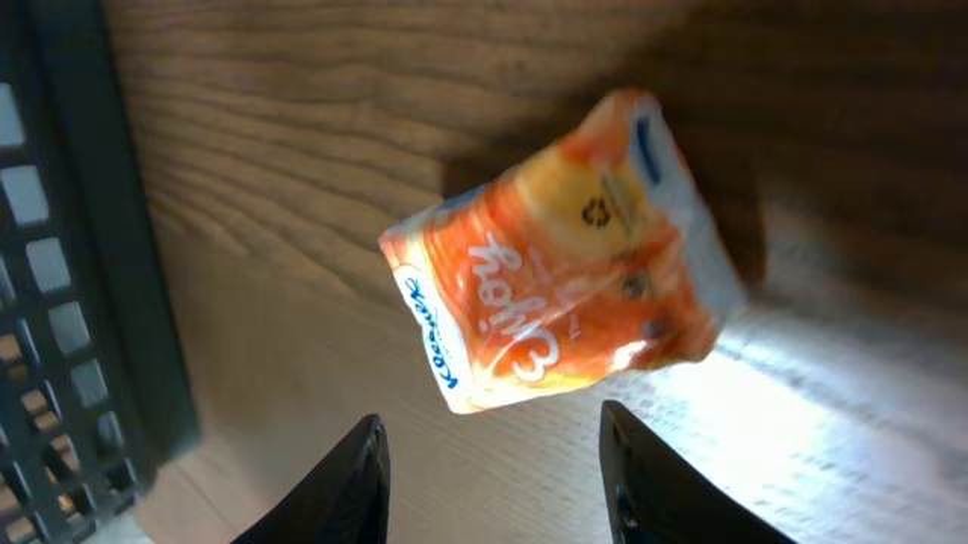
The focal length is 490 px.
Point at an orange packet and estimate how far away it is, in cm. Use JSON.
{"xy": [560, 295], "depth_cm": 8.9}
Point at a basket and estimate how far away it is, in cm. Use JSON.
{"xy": [61, 227], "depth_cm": 24.3}
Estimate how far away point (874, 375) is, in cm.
9.5
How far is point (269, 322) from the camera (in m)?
0.24
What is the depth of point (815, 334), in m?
0.10
